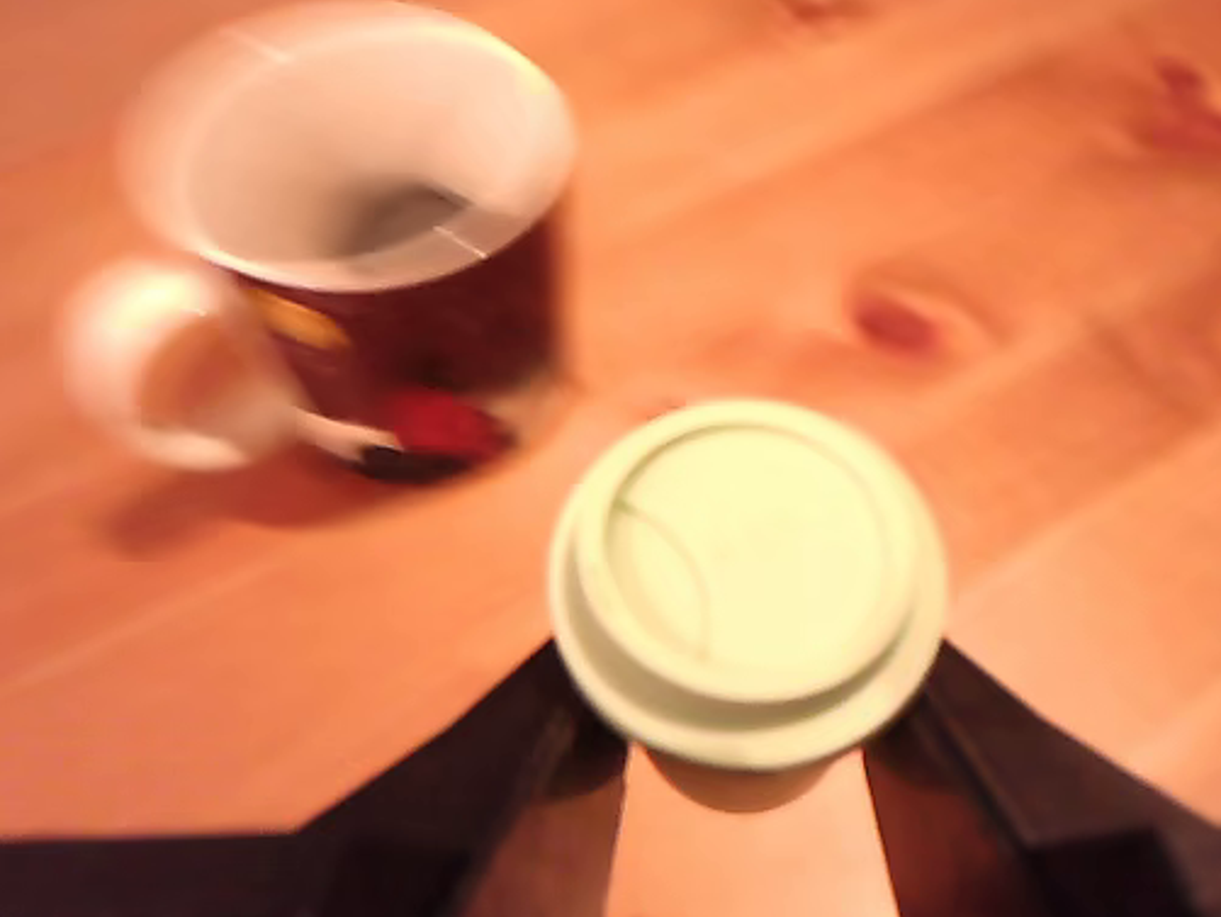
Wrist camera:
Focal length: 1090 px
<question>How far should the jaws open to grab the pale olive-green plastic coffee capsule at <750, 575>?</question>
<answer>It's about 3.5 centimetres across.</answer>
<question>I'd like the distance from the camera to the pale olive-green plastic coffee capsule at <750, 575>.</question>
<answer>The camera is 9.3 centimetres from the pale olive-green plastic coffee capsule at <750, 575>.</answer>
